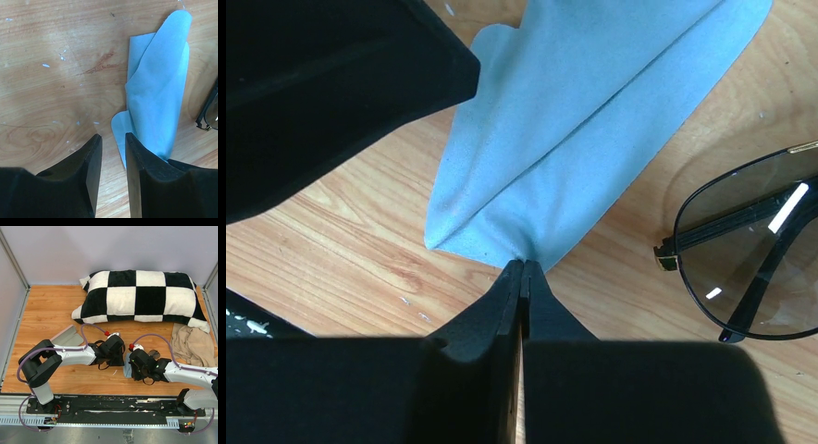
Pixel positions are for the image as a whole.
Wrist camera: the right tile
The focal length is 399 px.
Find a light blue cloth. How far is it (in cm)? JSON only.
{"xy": [587, 121], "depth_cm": 12.7}
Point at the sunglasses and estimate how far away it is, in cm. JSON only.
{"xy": [799, 240], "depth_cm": 12.7}
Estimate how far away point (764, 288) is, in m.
0.124
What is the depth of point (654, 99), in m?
0.120
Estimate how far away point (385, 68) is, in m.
0.092
